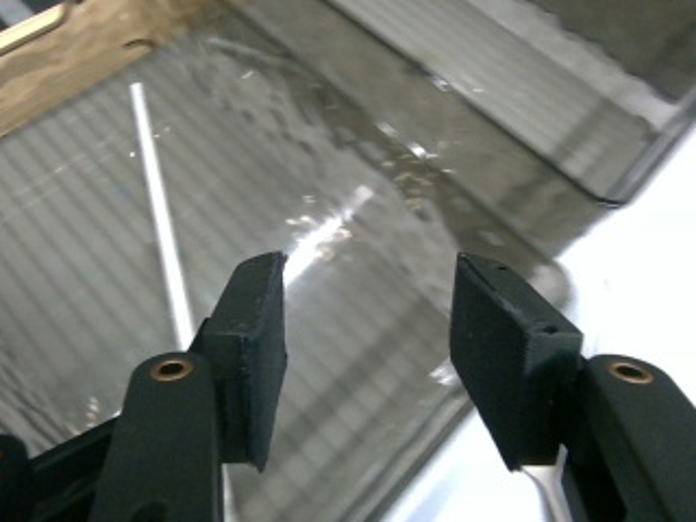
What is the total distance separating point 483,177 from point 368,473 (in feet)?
0.533

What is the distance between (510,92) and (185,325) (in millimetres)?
229

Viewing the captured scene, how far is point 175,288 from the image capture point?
0.698ft

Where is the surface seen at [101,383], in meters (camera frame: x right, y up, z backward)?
(-0.104, -0.051, -0.193)

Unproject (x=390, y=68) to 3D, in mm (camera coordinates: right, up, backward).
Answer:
(25, 116, -286)

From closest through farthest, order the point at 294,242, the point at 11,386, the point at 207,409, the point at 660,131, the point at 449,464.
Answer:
1. the point at 207,409
2. the point at 11,386
3. the point at 449,464
4. the point at 294,242
5. the point at 660,131

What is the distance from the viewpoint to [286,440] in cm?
19.3

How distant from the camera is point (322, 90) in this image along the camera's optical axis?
0.273 m

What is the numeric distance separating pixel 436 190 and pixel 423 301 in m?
0.063

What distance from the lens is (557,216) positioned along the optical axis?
256 millimetres

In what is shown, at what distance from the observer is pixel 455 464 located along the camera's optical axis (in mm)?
198

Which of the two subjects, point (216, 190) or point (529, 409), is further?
point (216, 190)

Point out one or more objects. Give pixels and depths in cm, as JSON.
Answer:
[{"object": "bin floor", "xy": [336, 229], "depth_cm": 23.6}]

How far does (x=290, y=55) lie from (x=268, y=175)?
88 millimetres

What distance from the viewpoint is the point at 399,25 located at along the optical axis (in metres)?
0.303

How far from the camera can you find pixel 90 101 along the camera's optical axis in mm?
249

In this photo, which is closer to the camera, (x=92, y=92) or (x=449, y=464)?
(x=449, y=464)

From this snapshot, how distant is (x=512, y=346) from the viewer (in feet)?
0.253
